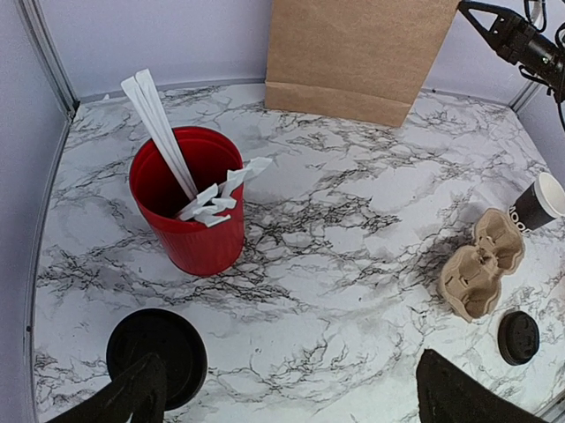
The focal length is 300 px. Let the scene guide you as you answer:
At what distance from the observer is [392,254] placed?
40.5cm

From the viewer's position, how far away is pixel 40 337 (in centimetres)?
28.2

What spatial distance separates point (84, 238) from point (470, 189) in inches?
25.65

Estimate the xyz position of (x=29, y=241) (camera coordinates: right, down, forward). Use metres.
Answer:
(-0.394, 0.038, 0.336)

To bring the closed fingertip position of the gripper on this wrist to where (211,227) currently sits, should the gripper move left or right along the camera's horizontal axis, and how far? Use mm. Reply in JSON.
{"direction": "left", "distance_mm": 66}

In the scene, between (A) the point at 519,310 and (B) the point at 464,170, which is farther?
(B) the point at 464,170

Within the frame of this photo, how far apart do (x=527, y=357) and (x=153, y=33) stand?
0.830m

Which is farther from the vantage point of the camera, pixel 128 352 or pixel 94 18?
pixel 94 18

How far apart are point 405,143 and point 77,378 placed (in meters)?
0.639

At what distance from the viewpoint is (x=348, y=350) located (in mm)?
336

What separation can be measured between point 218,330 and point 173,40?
492 mm

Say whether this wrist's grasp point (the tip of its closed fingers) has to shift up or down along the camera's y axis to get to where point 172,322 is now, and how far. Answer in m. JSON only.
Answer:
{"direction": "down", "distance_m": 0.032}

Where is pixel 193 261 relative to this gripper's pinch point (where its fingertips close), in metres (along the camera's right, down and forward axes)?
(-0.103, -0.005, 0.218)

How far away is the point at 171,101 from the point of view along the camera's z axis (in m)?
0.493

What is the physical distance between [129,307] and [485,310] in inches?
18.44

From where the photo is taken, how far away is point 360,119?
0.522m

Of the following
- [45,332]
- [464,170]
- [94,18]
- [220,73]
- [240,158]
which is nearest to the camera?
[240,158]

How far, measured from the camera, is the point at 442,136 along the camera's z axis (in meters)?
0.546

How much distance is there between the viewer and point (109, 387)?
0.066m

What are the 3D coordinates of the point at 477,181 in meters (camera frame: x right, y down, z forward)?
(0.371, -0.071, 0.502)

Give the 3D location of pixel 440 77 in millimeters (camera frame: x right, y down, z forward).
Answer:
(378, -346, 621)

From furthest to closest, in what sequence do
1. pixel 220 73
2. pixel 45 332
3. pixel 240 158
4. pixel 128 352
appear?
pixel 220 73 > pixel 45 332 > pixel 240 158 > pixel 128 352

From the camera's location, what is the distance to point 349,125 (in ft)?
1.689

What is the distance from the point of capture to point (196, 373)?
20.7 centimetres

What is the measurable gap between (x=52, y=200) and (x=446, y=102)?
2.717ft

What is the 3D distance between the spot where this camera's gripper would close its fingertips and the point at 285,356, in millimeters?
258

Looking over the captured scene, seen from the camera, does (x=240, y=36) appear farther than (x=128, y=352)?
Yes
